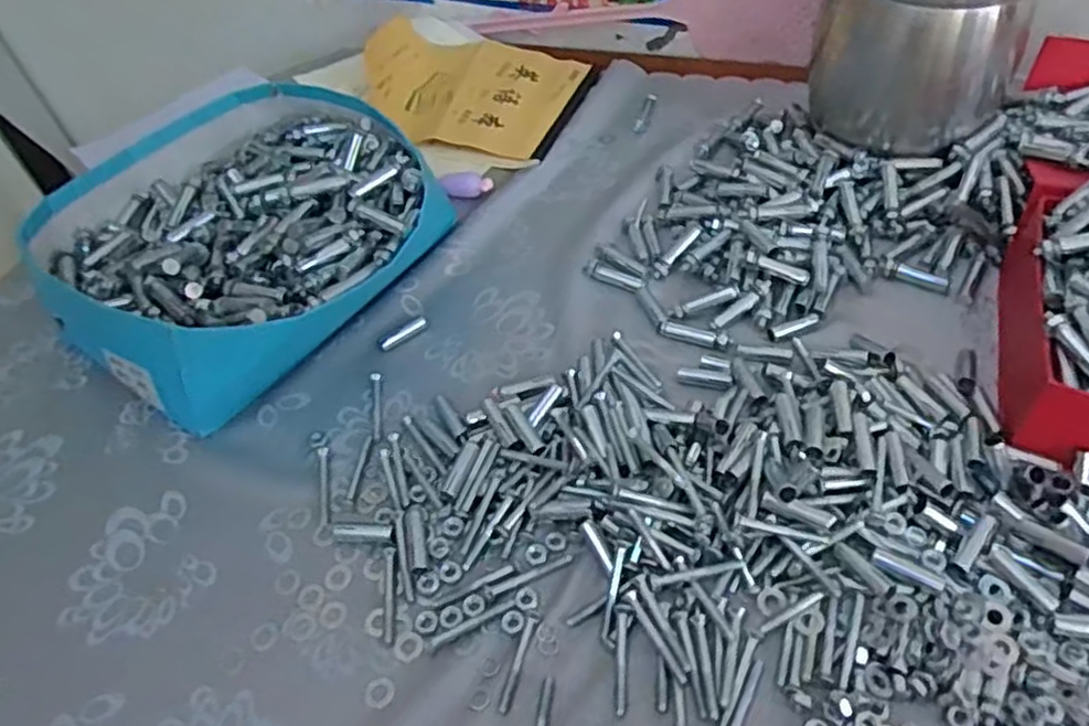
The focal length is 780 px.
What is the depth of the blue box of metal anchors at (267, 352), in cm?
62.6
